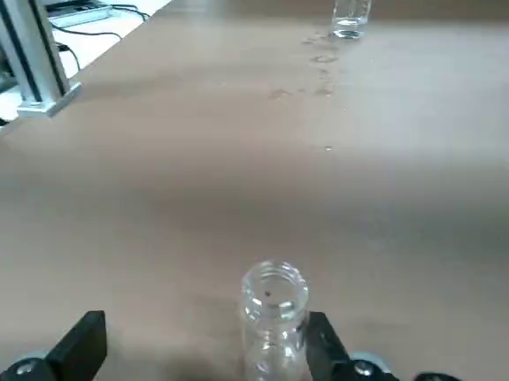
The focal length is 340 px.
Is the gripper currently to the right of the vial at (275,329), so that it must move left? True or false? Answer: False
